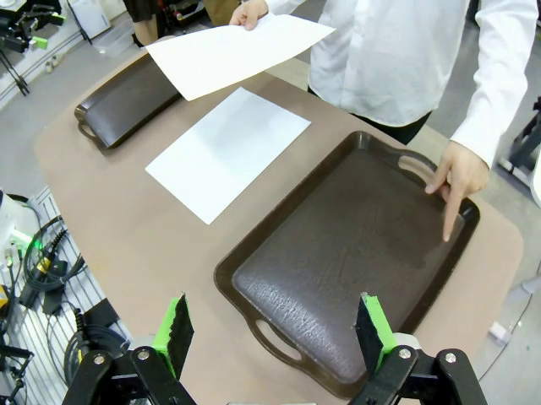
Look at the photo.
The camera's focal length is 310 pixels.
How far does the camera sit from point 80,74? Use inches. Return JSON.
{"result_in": 103.9}
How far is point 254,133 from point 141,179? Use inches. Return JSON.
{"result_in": 10.0}
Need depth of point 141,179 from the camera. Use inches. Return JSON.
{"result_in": 23.5}
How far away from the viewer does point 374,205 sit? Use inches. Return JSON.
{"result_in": 19.6}
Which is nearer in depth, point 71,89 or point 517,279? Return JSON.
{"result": "point 517,279"}
